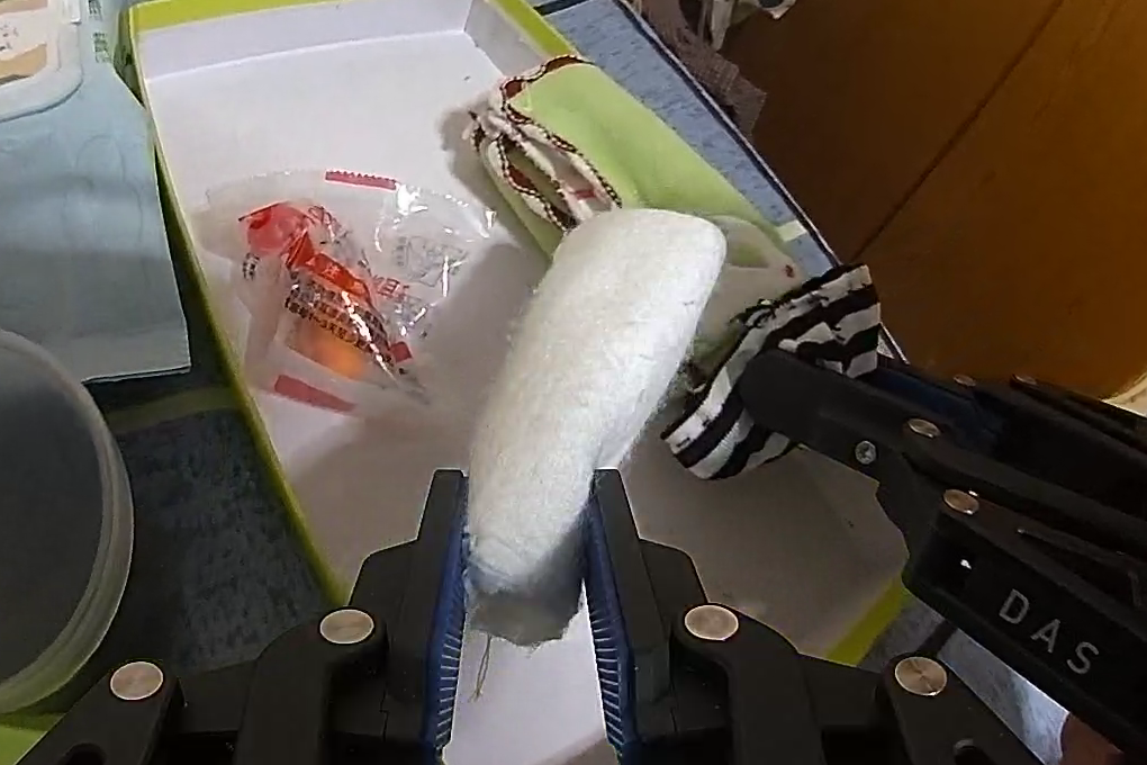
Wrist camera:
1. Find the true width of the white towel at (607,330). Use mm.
27 mm or so.
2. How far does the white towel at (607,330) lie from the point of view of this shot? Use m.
That's 0.129 m.
